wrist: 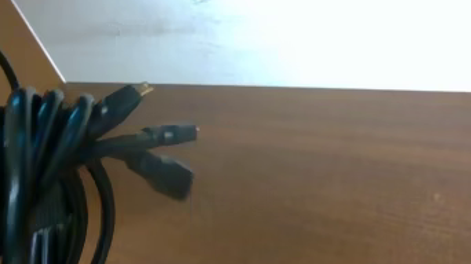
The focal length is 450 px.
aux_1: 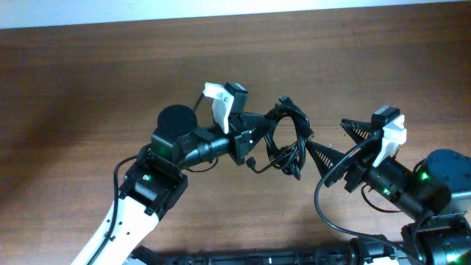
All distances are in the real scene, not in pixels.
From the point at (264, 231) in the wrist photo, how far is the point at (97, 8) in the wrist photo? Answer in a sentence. Between the point at (264, 231) in the wrist photo and the point at (97, 8) in the wrist photo, the distance is 595 mm.
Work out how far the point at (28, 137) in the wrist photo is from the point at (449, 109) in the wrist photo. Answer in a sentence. The distance from the point at (28, 137) in the wrist photo to the point at (449, 109) in the wrist photo is 615 mm.
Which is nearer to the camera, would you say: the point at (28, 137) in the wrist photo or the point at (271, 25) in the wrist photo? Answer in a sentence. Of the point at (28, 137) in the wrist photo and the point at (271, 25) in the wrist photo, nearest the camera position is the point at (28, 137) in the wrist photo.
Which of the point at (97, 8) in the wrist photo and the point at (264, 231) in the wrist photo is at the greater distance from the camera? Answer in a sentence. Of the point at (97, 8) in the wrist photo and the point at (264, 231) in the wrist photo, the one sitting further away is the point at (97, 8) in the wrist photo.
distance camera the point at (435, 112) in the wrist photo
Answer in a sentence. From the lens, the point at (435, 112) in the wrist photo is about 632 mm away.
